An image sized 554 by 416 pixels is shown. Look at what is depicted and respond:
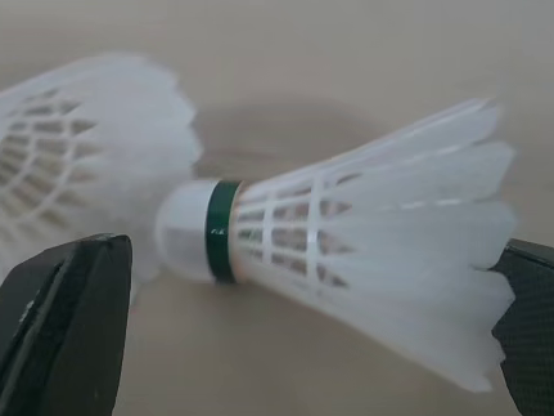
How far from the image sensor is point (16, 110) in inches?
5.32

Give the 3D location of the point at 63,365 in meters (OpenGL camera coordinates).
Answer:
(-0.026, -0.019, -0.061)

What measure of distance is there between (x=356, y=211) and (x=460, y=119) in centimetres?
2.7

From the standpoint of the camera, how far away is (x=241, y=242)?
4.59 inches

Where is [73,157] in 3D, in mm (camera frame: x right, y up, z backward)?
(-55, 14, -134)

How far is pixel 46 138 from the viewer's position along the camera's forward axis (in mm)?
134

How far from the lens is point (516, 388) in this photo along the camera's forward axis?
0.09 m

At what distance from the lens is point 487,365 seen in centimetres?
9.1

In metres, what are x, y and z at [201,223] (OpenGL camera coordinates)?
(-0.018, -0.004, -0.120)

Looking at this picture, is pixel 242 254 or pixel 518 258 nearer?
pixel 518 258

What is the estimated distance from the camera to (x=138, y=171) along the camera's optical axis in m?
0.14

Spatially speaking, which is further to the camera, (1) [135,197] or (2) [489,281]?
(1) [135,197]

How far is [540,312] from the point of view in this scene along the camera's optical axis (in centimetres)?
7.9

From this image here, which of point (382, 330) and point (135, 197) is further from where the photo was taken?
point (135, 197)

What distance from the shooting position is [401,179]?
3.84 inches

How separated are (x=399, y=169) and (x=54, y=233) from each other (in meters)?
0.09

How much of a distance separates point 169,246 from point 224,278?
0.054 feet

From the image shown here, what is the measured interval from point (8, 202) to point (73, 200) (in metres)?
0.02

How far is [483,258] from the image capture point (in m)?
0.09

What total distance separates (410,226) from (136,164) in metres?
0.08

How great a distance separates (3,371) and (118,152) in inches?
3.47
